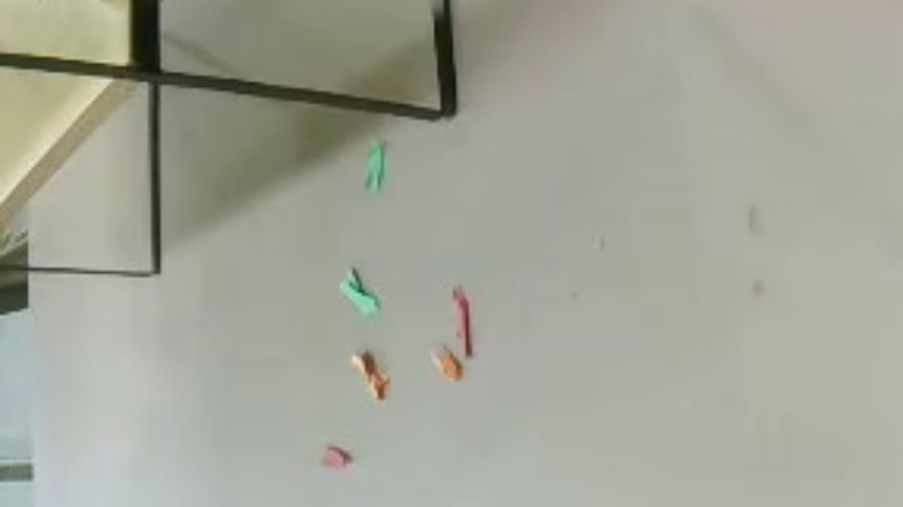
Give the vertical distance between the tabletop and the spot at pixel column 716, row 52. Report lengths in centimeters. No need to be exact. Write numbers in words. Zero centimetres.
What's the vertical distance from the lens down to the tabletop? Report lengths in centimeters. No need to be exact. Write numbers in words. Thirty-one centimetres.
